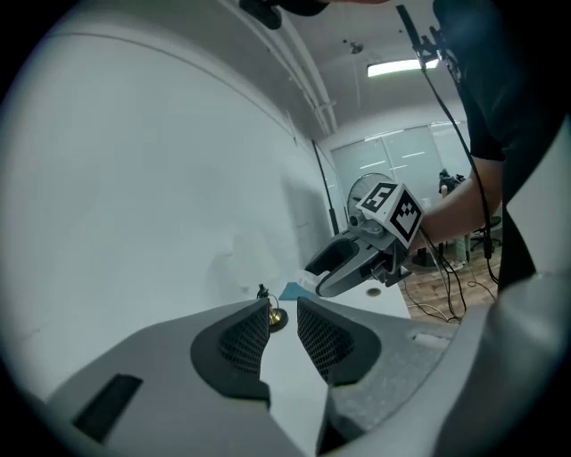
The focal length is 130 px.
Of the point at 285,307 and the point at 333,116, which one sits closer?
the point at 285,307

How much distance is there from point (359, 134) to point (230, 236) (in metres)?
3.170

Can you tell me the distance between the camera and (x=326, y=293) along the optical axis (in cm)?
16.4

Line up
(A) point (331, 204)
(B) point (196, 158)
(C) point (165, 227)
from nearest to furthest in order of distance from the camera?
(C) point (165, 227) → (B) point (196, 158) → (A) point (331, 204)

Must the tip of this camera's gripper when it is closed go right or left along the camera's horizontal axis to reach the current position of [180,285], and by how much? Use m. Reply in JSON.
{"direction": "left", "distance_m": 0.336}

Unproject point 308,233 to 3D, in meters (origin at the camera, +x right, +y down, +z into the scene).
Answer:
(0.224, 0.048, 1.312)

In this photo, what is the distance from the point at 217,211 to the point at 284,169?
81.0 cm

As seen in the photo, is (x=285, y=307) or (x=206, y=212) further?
(x=285, y=307)

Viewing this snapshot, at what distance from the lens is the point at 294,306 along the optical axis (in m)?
0.580

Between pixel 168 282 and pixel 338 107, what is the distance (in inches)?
148.26

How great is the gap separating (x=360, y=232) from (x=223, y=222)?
50.7cm

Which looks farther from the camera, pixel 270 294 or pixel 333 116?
pixel 333 116

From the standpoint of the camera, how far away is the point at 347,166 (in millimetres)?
2541

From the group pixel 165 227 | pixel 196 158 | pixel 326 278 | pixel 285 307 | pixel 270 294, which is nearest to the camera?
pixel 326 278

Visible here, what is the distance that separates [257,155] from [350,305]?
3.226 feet

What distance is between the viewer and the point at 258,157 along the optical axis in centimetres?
82.9

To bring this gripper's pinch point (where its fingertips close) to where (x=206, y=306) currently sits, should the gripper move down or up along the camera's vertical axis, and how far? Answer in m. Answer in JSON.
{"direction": "down", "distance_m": 0.219}

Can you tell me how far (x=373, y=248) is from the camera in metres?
0.161

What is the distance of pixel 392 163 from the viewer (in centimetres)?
210.2

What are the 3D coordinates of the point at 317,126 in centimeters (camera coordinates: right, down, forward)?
(69.6, -225.0, 250.8)

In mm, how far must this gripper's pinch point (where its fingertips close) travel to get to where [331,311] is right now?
40

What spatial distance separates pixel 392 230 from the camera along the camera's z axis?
0.146m

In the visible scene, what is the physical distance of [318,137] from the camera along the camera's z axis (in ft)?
8.651

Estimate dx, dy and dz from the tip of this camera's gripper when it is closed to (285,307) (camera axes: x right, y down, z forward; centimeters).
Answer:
(-1.0, 32.4, 48.0)

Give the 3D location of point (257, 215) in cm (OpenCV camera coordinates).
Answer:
(-15.4, -7.1, 72.8)

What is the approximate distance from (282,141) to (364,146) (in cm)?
210.9

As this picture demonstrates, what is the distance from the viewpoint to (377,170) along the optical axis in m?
2.274
